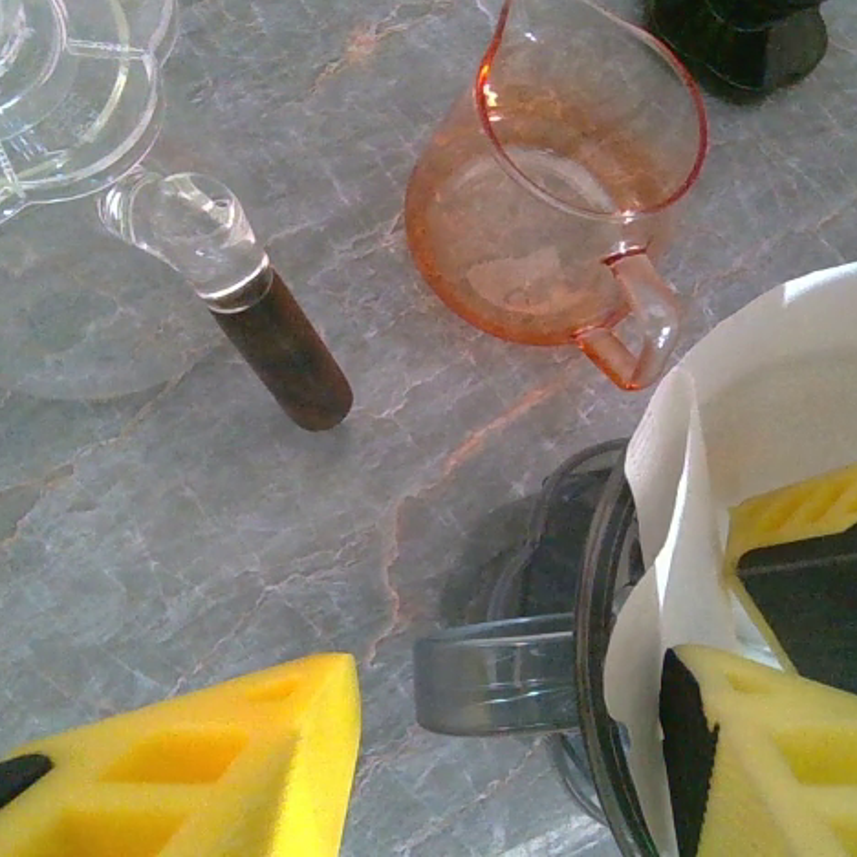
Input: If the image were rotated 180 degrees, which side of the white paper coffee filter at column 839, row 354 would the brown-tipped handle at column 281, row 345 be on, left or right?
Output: Right
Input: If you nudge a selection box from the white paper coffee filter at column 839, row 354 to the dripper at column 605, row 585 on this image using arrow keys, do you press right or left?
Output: Left
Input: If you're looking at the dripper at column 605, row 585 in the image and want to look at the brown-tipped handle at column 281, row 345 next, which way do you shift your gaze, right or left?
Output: Left
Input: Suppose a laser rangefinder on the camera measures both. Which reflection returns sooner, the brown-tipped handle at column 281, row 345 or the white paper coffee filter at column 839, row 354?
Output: The white paper coffee filter
